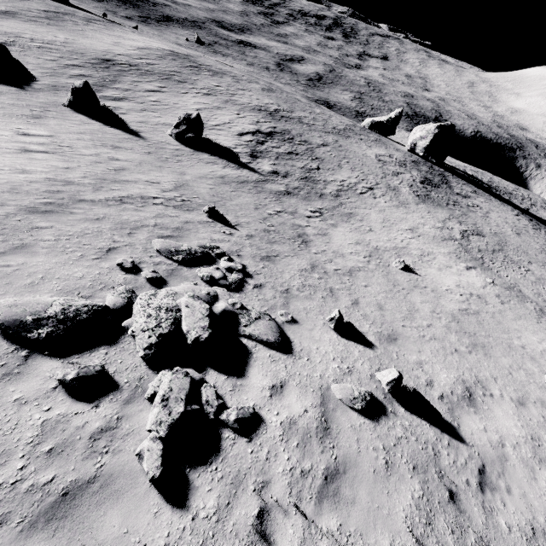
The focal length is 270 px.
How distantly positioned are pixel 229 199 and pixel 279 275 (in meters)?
7.76

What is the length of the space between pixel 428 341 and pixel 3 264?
13500 mm

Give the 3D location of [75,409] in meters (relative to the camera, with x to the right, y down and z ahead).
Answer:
(-3.41, 2.36, 4.71)

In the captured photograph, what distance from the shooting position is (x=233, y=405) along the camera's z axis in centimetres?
568

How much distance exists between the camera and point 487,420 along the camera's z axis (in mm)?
7805

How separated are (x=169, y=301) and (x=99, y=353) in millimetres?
1932

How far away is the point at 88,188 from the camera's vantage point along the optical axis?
12.2 meters

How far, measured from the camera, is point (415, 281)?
48.2 ft

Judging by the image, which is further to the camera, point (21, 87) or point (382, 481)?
point (21, 87)

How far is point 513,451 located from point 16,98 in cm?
3478

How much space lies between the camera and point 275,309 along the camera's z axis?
916 centimetres

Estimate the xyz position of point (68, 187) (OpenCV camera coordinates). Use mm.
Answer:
(-8800, -3693, 11758)

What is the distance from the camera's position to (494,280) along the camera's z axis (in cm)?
1808

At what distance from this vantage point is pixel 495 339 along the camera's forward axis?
12.0 m

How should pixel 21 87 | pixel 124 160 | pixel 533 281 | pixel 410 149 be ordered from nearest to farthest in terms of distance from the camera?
1. pixel 124 160
2. pixel 533 281
3. pixel 21 87
4. pixel 410 149

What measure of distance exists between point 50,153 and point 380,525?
19631mm

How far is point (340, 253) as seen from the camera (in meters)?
15.1

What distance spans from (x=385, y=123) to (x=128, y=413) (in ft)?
212

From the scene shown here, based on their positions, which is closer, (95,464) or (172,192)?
(95,464)

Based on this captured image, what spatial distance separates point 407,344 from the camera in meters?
9.78

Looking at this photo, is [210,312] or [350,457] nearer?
[350,457]

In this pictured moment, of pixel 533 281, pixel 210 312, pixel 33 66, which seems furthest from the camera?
pixel 33 66

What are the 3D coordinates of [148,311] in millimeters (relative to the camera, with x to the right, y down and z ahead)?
(-3074, 955, 6715)
